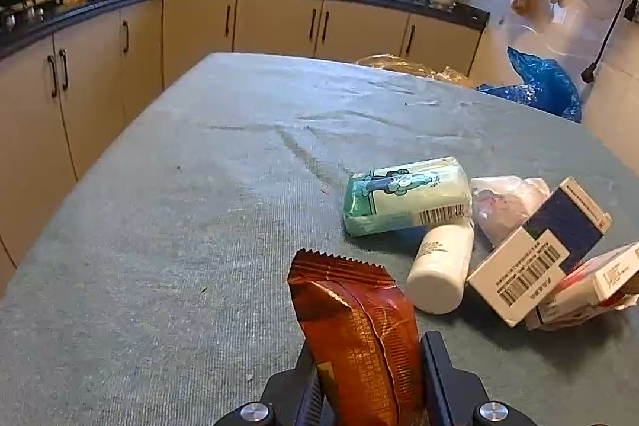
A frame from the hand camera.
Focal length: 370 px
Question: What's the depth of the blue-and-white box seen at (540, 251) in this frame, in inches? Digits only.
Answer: 6.5

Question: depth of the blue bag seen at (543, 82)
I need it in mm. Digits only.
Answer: 834

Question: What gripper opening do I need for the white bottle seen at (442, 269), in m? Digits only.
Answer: 0.028

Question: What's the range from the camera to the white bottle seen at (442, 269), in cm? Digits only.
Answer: 17.6

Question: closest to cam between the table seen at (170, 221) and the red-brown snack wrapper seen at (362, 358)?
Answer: red-brown snack wrapper

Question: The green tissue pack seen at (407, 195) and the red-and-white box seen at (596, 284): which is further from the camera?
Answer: green tissue pack

